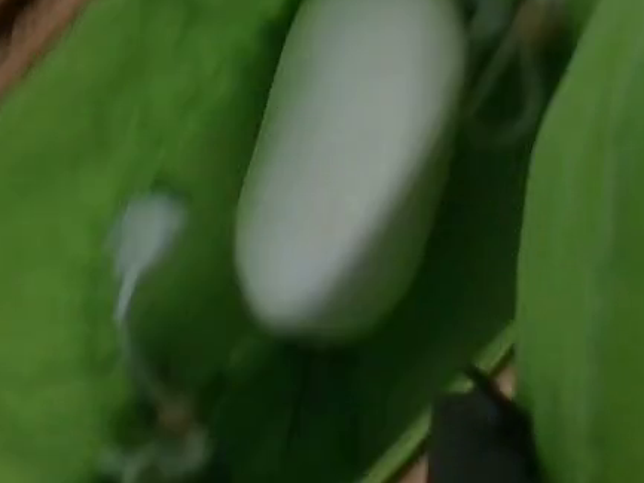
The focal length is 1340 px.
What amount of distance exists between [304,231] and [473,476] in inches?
9.51

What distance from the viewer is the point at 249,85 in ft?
1.209

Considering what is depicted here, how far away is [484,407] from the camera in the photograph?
11.1 cm

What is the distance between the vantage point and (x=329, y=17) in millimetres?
343

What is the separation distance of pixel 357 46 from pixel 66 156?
3.45 inches

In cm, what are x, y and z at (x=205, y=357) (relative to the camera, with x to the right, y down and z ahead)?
(-3.3, 3.3, 38.0)

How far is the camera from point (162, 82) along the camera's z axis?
0.367 metres

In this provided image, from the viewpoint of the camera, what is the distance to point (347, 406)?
1.195 ft

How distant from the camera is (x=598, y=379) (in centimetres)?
9.3

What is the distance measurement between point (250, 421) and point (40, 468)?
5.8cm

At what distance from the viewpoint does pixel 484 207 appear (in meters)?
0.353

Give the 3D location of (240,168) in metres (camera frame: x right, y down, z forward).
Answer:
(-0.023, -0.020, 0.376)

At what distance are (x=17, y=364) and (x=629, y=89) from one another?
0.971 feet

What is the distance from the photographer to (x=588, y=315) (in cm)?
9.5

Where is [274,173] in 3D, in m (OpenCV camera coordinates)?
(-0.012, -0.018, 0.345)

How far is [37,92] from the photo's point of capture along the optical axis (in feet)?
1.120
